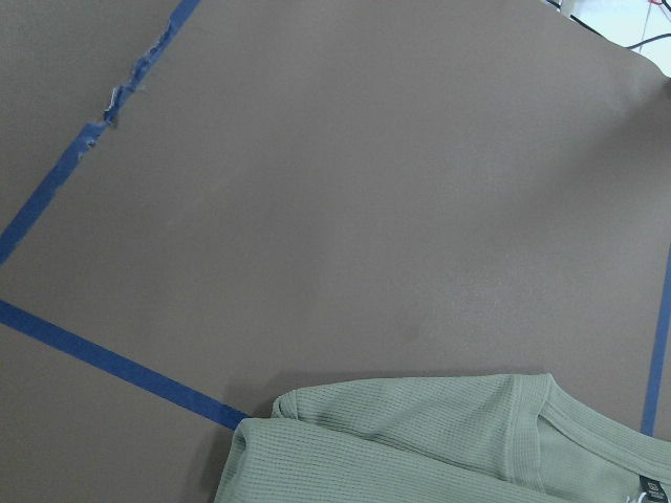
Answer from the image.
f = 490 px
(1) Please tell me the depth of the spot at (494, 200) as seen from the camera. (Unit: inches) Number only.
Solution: 13.3
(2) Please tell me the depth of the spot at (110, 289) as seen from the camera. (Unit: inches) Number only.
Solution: 10.2
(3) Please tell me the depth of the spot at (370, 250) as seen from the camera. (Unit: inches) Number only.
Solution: 12.0
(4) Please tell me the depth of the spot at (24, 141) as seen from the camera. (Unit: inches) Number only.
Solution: 10.6
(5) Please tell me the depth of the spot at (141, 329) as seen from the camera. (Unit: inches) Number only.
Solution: 10.1
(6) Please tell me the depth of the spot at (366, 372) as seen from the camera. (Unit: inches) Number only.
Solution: 11.1
